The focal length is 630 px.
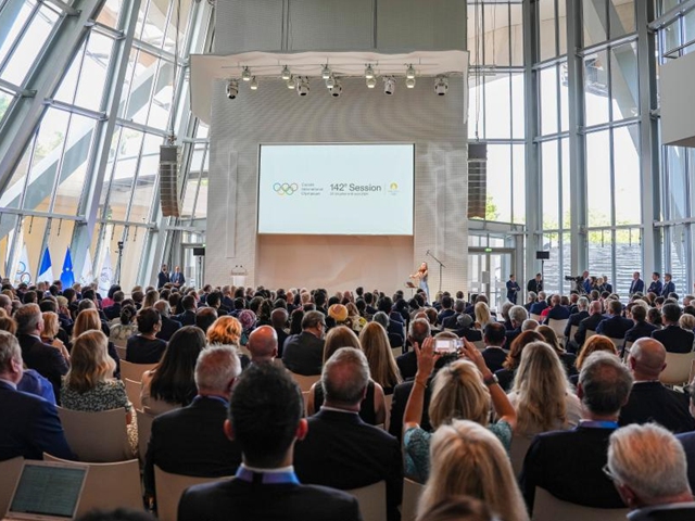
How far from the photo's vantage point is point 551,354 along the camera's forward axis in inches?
130

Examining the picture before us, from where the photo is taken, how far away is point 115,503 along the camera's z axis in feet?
8.97

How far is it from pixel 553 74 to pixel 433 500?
72.3 feet

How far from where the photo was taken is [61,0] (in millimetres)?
15286

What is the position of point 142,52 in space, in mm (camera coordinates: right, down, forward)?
(-6230, -6331, 19198)

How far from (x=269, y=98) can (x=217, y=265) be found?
5.10 meters

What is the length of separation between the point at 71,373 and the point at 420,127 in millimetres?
15278

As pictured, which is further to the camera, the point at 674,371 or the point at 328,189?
the point at 328,189

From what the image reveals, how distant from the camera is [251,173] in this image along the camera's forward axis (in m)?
18.1

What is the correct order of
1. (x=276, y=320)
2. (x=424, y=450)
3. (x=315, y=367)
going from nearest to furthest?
(x=424, y=450) < (x=315, y=367) < (x=276, y=320)

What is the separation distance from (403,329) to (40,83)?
1197 cm

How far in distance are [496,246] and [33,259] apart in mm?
14600

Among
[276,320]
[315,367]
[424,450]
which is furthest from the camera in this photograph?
[276,320]

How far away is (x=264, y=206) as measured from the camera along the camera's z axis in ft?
57.7

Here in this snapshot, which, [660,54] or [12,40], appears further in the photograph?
[660,54]

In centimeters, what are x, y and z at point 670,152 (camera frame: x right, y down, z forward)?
(890, -298, 1734)

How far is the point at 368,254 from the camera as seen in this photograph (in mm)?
18327

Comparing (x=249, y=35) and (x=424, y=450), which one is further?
(x=249, y=35)

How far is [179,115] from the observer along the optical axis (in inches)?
844

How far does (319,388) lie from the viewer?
3692mm

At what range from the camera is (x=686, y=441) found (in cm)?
249

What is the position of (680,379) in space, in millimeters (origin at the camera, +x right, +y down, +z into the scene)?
(3400, 1214, 6432)

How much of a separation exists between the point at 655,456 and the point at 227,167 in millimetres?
17270
